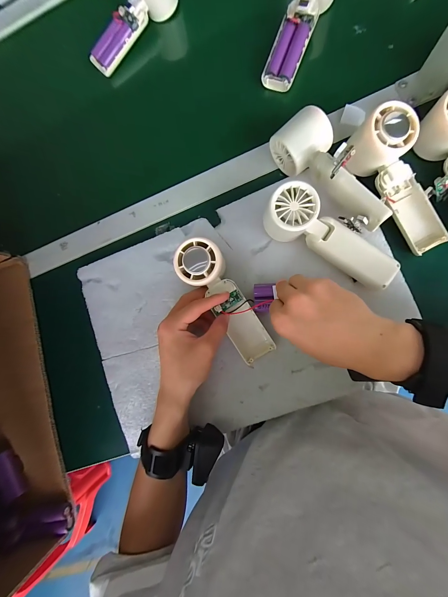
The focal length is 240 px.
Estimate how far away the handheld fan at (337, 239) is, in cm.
28.7
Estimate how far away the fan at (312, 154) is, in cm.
28.8
